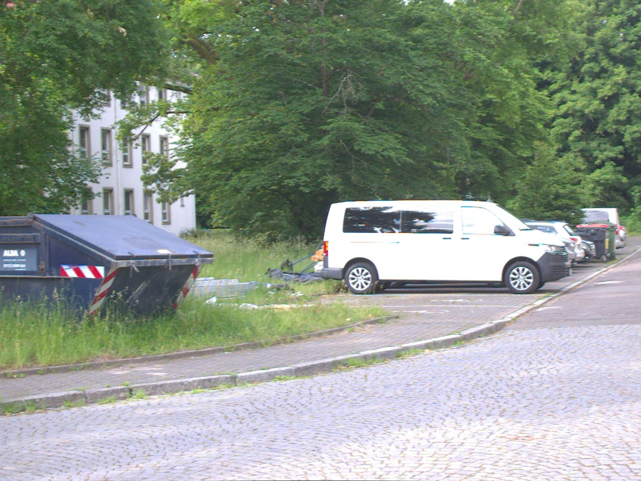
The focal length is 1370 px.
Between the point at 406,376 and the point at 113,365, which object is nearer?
the point at 406,376

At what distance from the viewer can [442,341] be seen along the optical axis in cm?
1735

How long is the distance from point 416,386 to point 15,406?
12.1 ft

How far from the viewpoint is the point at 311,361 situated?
1539cm

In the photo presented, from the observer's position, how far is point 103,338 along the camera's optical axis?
15.6 meters

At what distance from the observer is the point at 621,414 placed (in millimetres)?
10426

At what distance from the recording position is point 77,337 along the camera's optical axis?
1563 centimetres

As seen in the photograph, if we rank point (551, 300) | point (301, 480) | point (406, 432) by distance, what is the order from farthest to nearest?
point (551, 300), point (406, 432), point (301, 480)

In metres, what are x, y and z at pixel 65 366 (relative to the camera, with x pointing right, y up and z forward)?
(-2.74, -1.35, 14.77)

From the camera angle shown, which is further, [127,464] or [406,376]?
[406,376]

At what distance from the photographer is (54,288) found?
54.4ft

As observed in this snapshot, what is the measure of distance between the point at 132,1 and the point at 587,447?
27.6 m

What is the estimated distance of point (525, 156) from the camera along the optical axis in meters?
79.2

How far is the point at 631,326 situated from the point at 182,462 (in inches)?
439

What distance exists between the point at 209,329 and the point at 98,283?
5.07 feet

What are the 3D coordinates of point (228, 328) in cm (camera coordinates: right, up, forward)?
(-114, -108, 1691)

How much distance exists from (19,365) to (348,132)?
1156 inches

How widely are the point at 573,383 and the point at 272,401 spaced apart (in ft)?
8.99

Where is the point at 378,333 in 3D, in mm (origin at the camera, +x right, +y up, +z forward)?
(790, -1255, 18661)

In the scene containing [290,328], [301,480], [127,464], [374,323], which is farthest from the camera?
[374,323]

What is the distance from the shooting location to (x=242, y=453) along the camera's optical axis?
9095mm

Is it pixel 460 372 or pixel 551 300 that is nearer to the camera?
pixel 460 372

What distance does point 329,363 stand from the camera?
15087 mm
